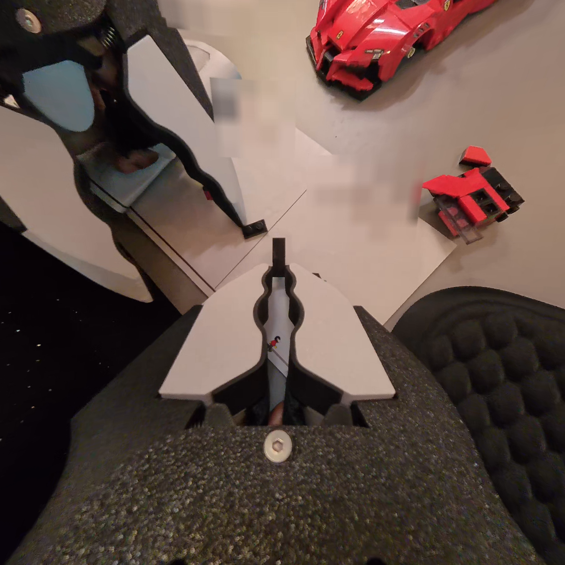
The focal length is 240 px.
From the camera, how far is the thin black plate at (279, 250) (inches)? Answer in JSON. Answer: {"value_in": 5.7}
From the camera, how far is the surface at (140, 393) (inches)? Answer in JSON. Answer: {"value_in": 2.5}
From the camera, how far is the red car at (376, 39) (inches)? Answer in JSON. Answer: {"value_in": 5.4}
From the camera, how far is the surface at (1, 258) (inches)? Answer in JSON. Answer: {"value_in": 6.8}
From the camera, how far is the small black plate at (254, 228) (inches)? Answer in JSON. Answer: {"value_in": 6.2}
